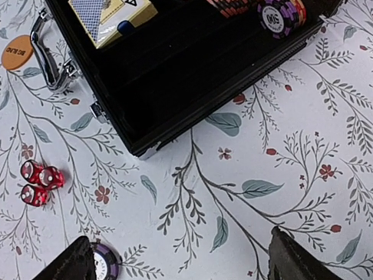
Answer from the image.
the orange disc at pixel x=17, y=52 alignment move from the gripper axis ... 18.8 cm to the left, 4.3 cm up
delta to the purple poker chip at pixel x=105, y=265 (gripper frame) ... 5.6 cm to the left, 8.6 cm down, 4.3 cm forward
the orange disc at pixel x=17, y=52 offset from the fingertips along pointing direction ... 20.5 cm
